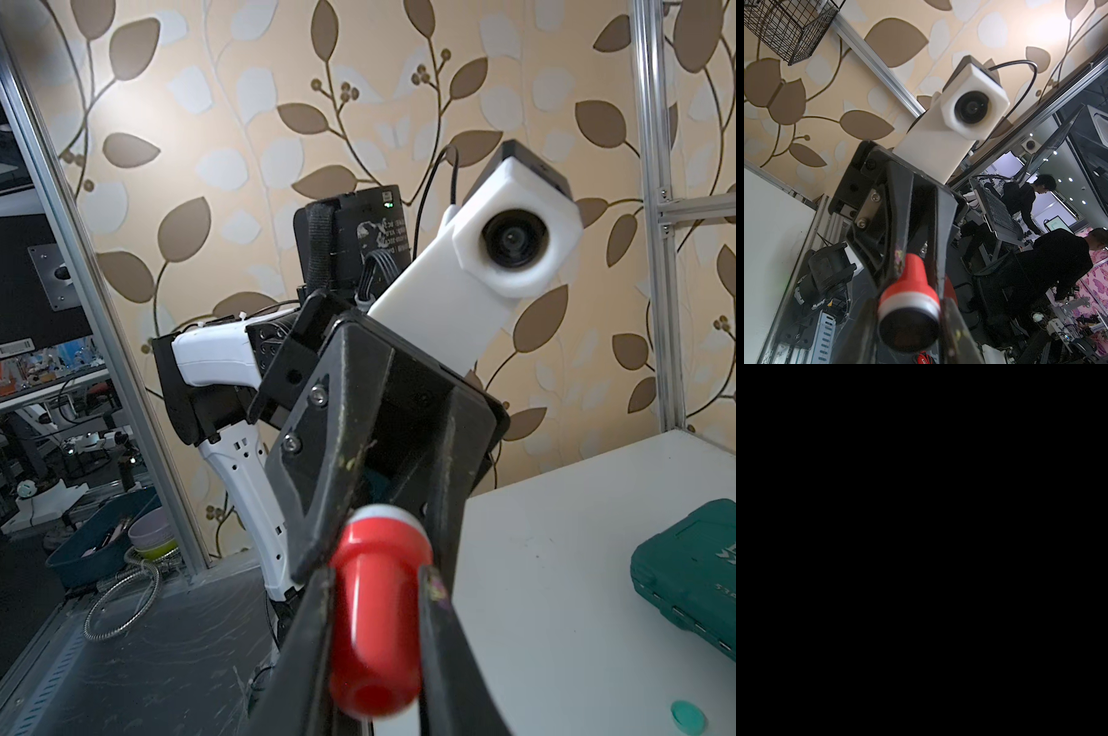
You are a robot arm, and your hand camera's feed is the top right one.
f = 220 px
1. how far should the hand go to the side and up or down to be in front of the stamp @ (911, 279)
right by 0.1 centimetres and up by 1.5 centimetres
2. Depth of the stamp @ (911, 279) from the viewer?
approximately 9.1 centimetres
